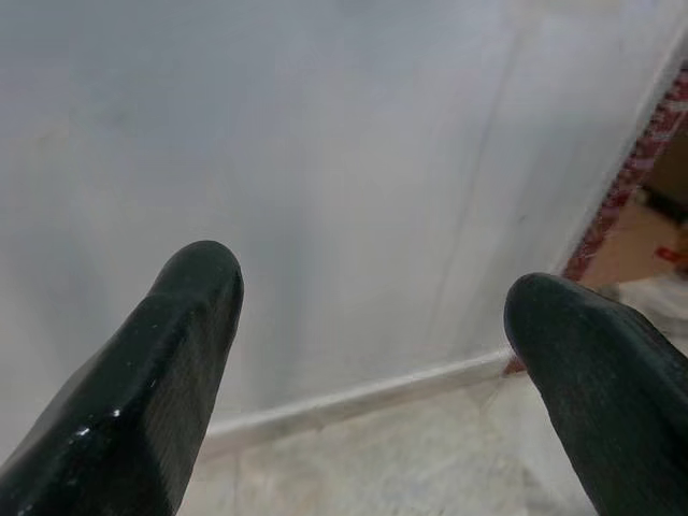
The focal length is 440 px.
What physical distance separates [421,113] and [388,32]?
11.4 centimetres

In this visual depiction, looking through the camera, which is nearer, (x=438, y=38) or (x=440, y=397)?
(x=438, y=38)

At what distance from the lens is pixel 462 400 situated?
103.4 centimetres

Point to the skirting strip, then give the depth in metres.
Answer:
[355, 392], 0.926 metres

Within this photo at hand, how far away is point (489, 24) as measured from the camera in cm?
51.6

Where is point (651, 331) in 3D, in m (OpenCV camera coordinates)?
(0.050, 0.012, 0.072)

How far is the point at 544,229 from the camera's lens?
0.81 m

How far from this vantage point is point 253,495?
2.709 ft

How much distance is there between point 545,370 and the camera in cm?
8.9

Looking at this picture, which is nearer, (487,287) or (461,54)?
(461,54)

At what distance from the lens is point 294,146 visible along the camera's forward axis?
0.53 metres

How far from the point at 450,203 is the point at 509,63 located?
0.21 meters

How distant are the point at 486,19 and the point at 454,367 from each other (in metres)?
0.73

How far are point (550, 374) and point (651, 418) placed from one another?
0.03 metres

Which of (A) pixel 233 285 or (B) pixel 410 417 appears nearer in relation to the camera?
(A) pixel 233 285

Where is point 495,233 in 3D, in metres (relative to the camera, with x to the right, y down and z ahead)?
(0.256, -0.046, 0.771)

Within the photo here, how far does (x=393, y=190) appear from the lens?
625 millimetres

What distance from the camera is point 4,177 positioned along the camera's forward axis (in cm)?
44.0
